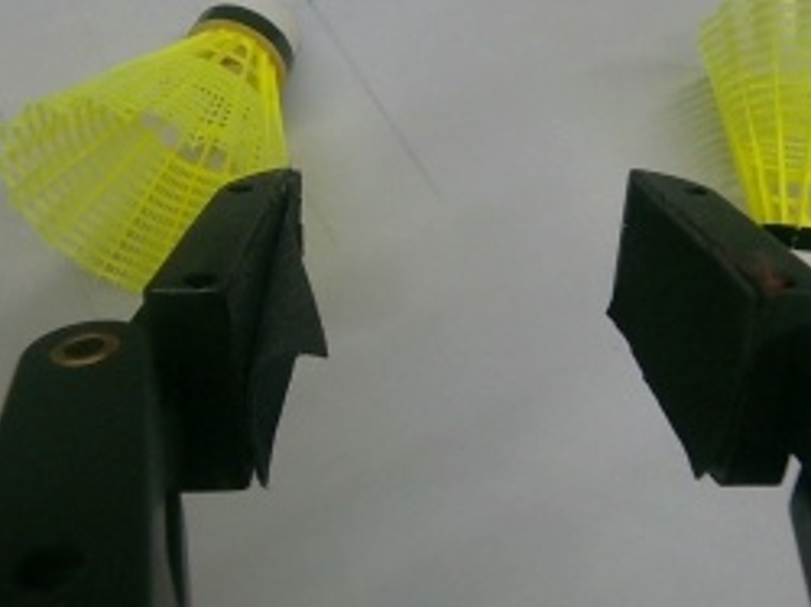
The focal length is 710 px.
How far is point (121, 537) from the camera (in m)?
0.05
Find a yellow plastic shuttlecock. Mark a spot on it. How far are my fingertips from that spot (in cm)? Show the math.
Where the fingertips would meet: pixel (456, 242), depth ~ 10.8 cm
Yellow plastic shuttlecock: pixel (121, 150), depth ~ 17.0 cm
Forward = object depth - fingertip depth = 17.0 - 10.8 = 6.2 cm
Right of the fingertips ~ -7.8 cm
Down from the fingertips ~ -2.5 cm
Distance = sqrt(forward**2 + right**2 + down**2) = sqrt(6.2**2 + (-7.8)**2 + (-2.5)**2) = 10.3 cm
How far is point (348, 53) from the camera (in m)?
0.20
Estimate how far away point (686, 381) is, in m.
0.09
